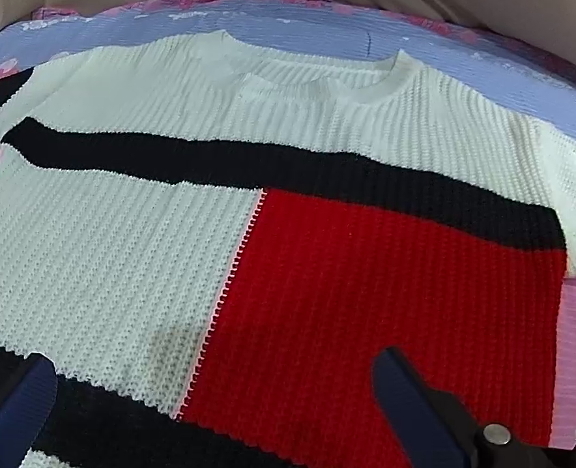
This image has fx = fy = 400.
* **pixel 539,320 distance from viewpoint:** 0.225 m
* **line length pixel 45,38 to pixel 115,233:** 0.425 m
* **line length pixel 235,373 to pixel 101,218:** 0.146 m
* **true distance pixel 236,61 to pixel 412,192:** 0.229 m
